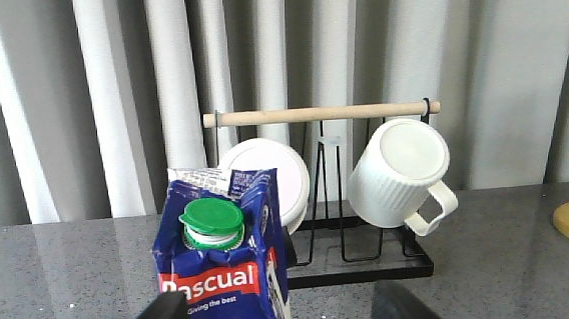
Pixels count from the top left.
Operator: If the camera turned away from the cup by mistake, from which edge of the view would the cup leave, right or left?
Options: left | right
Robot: right
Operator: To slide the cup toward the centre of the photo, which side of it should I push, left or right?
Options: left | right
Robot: right
